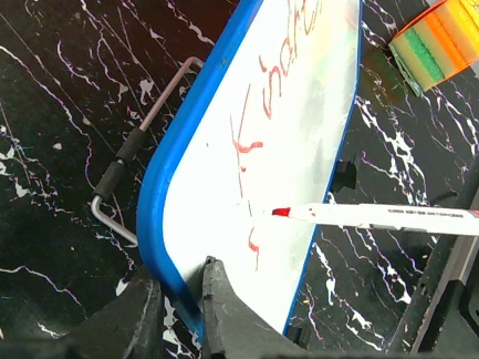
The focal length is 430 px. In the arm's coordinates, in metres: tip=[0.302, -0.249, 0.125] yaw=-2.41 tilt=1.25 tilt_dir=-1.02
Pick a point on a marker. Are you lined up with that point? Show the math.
Marker: at (433, 221)
Going straight down, the gripper lands at: (179, 270)
Offset right in the image ≈ 0.092 m
Offset up in the image ≈ 0.023 m
Image right, in the arm's axes = (cos(yaw), sin(yaw)) = (cos(-2.41), sin(-2.41)) = (-0.744, -0.668)
Image up, in the arm's axes = (-sin(yaw), cos(yaw)) = (0.668, -0.744)
Move = offset right · image right + offset up · image up = 0.092 · (-0.744, -0.668) + 0.023 · (0.668, -0.744) = (-0.053, -0.079) m
Target = tip + move = (0.302, -0.249) + (-0.053, -0.079) = (0.249, -0.328) m
Length of the move = √((-0.053)² + (-0.079)²) = 0.095 m
Lined up (within 0.02 m)? 0.095 ≥ 0.02, so no
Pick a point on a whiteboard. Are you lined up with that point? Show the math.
Whiteboard: at (251, 143)
Going straight down, the gripper lands at: (179, 270)
Offset right in the image ≈ 0.020 m
Offset up in the image ≈ 0.046 m
Image right, in the arm's axes = (cos(yaw), sin(yaw)) = (cos(-2.41), sin(-2.41)) = (-0.744, -0.668)
Image up, in the arm's axes = (-sin(yaw), cos(yaw)) = (0.668, -0.744)
Move = offset right · image right + offset up · image up = 0.020 · (-0.744, -0.668) + 0.046 · (0.668, -0.744) = (0.016, -0.048) m
Target = tip + move = (0.302, -0.249) + (0.016, -0.048) = (0.318, -0.297) m
Length of the move = √(0.016² + (-0.048)²) = 0.051 m
Lined up (within 0.02 m)? 0.051 ≥ 0.02, so no
